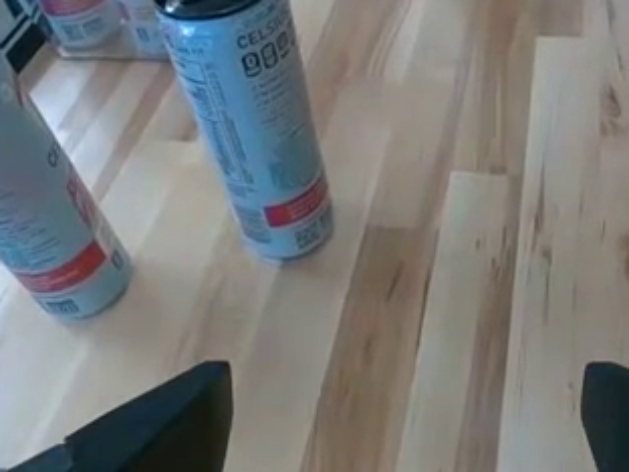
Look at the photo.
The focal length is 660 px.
Of the spot at (259, 370) and the spot at (212, 430), the one nearer the lens is the spot at (212, 430).
The estimated depth of the spot at (482, 362) from the camera is 31.7 centimeters.
Of the spot at (101, 460) and the spot at (347, 144), the more remote from the camera is the spot at (347, 144).
Checking the spot at (490, 237) against the spot at (238, 140), the farther from the camera turns out to be the spot at (490, 237).
Between the spot at (347, 144) and the spot at (238, 140), the distance is 14.0 centimeters.
Straight-line distance, the spot at (482, 362) to the spot at (212, 430): 24.6 centimeters.
